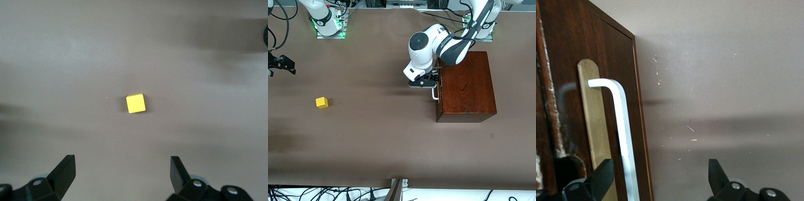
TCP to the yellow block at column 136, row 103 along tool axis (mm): 314
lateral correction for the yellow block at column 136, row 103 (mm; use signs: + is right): +17
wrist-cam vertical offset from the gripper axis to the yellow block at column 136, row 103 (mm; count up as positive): +15
